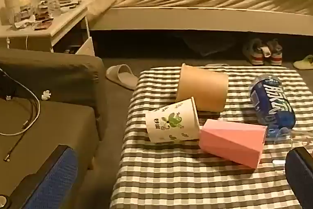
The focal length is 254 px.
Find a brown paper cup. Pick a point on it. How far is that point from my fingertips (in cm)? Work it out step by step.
Where the fingertips would meet: at (180, 142), depth ≈ 13.1 cm
Brown paper cup: at (203, 87), depth ≈ 43.5 cm
Forward = object depth - fingertip depth = 43.5 - 13.1 = 30.4 cm
Right of the fingertips ≈ 3.9 cm
Down from the fingertips ≈ -1.5 cm
Straight-line distance = sqrt(forward^2 + right^2 + down^2) = sqrt(30.4^2 + 3.9^2 + (-1.5)^2) = 30.7 cm
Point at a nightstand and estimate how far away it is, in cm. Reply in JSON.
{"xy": [41, 29], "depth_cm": 96.4}
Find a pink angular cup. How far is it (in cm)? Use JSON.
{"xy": [233, 142], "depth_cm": 34.9}
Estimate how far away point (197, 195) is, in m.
0.328
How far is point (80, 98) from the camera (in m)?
0.819
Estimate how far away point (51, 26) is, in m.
0.990
